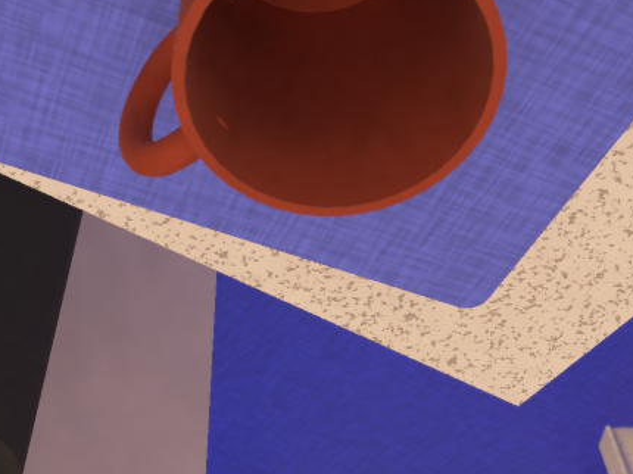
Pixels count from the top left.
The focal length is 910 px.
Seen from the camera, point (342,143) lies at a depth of 25.5 centimetres.
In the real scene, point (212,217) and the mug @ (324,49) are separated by 10.5 centimetres, point to point.
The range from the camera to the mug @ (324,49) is 29.5 centimetres.
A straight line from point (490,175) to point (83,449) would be 48.7 centimetres long.
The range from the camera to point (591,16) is 32.6 centimetres.
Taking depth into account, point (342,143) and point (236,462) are 140.0 centimetres apart.
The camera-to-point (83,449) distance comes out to 72.9 centimetres.
